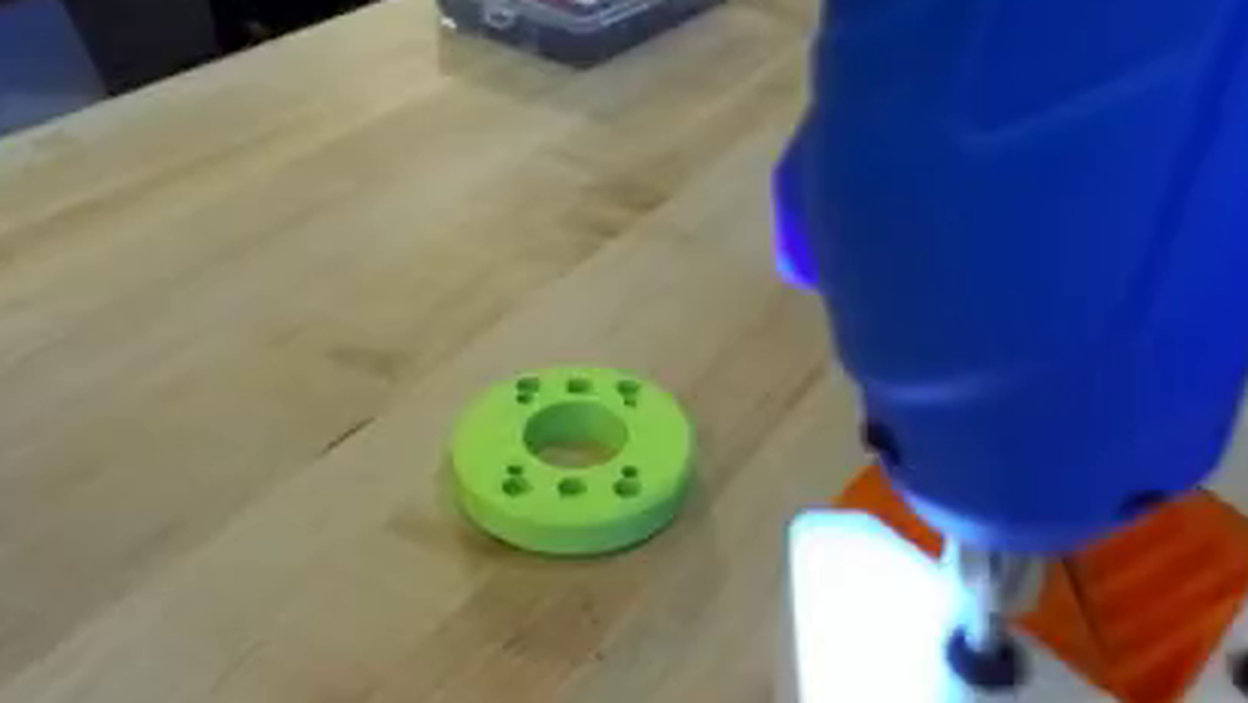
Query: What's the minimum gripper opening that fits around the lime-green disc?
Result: 3.3 in
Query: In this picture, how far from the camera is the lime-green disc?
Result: 16.9 in
